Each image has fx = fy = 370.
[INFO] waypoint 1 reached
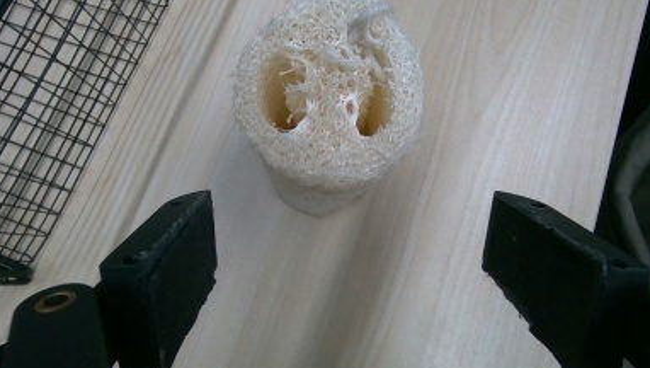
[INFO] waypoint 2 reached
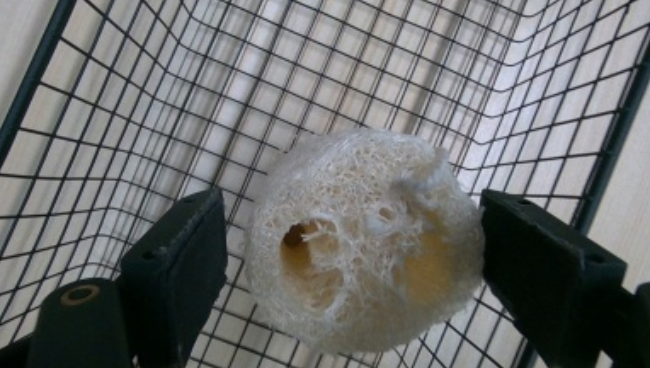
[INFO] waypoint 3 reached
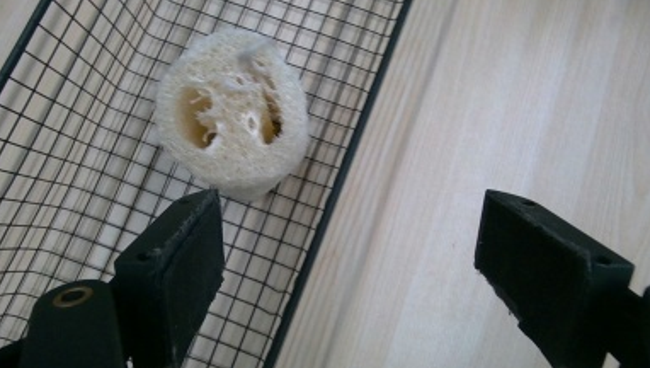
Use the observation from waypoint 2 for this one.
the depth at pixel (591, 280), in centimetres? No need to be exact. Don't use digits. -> six centimetres
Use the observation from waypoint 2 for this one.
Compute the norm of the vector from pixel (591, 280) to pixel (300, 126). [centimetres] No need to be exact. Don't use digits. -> thirteen centimetres
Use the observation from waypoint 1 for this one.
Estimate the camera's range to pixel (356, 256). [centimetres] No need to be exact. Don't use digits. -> eighteen centimetres
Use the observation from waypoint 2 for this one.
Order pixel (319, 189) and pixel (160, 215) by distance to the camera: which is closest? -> pixel (319, 189)
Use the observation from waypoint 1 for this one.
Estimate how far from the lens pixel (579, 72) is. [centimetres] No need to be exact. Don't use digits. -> twenty centimetres
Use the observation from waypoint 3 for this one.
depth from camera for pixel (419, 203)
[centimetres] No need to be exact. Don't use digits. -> twenty-two centimetres
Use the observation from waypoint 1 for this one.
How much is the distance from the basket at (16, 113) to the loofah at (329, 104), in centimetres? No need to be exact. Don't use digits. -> twenty centimetres
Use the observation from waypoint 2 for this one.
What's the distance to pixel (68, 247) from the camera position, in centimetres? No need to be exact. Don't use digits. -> sixteen centimetres
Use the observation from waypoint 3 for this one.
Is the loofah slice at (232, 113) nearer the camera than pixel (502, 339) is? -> yes
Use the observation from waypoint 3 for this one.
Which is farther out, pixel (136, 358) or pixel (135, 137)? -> pixel (135, 137)
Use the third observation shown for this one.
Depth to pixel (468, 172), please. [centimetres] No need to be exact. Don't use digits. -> twenty-three centimetres
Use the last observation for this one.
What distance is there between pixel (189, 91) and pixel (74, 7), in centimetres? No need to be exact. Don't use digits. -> sixteen centimetres
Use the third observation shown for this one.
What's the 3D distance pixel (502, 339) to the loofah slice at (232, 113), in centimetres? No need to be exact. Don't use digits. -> twenty centimetres
